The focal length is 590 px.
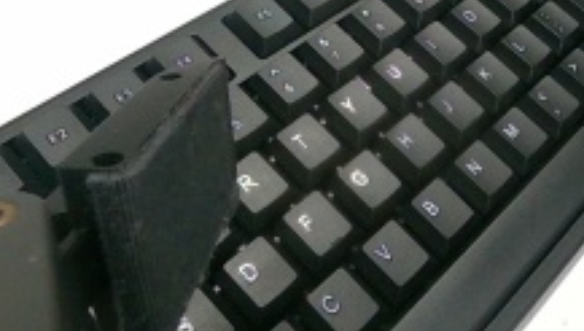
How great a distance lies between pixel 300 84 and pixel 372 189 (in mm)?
37

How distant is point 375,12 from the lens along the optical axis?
0.183m

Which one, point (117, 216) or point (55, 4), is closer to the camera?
point (117, 216)

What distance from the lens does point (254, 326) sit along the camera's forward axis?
14.1 centimetres

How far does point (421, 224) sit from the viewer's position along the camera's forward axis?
0.153m

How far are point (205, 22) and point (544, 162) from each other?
11.0cm

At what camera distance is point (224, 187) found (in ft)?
0.360

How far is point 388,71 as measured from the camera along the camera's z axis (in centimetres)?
17.3

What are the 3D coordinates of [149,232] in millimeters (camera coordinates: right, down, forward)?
(-19, 9, 83)

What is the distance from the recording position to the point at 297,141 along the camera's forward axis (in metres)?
0.159

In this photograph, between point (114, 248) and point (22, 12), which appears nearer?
point (114, 248)

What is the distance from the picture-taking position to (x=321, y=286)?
0.467ft

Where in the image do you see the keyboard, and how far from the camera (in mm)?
[423,165], 158 mm

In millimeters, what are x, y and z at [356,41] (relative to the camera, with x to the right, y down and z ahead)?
(21, -39, 183)

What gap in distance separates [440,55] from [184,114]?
0.352 ft

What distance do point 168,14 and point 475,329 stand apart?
141 millimetres

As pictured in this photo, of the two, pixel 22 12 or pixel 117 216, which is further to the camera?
pixel 22 12

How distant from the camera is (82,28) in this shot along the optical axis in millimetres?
198
